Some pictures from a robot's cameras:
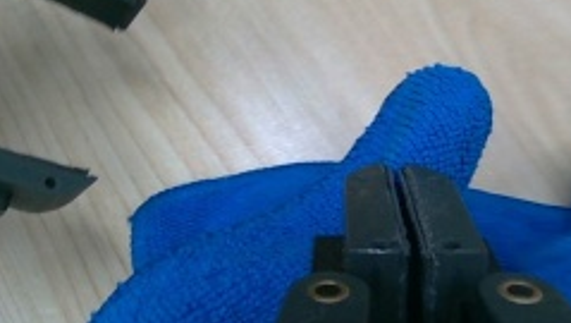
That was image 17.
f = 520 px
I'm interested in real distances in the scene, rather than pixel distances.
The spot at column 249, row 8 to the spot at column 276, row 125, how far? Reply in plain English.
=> I'd say 58 millimeters.
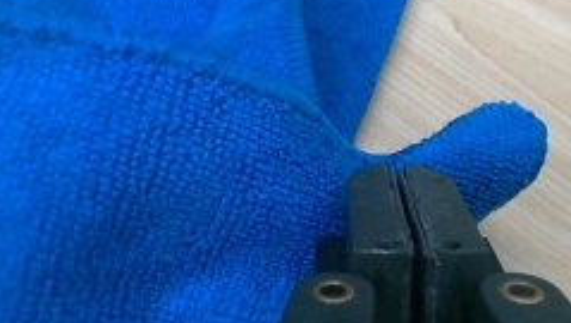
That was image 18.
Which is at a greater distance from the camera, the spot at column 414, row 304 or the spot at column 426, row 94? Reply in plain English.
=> The spot at column 426, row 94, I'd say.
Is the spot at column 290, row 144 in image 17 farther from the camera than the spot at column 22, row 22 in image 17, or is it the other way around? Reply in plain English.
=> That would be the spot at column 22, row 22 in image 17.
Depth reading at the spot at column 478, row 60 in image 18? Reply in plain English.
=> Close to 186 millimeters.
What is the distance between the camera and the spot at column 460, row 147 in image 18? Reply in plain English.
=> Roughly 109 millimeters.
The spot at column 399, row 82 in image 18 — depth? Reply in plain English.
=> Close to 184 millimeters.
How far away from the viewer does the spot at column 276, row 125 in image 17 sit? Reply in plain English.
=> Estimated at 188 millimeters.
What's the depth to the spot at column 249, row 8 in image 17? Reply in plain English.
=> Looks like 216 millimeters.
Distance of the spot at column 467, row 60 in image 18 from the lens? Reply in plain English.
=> Roughly 186 millimeters from the viewpoint.
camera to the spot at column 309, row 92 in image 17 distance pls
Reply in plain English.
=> Roughly 193 millimeters from the viewpoint.
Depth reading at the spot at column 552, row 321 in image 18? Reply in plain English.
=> The depth is 57 millimeters.
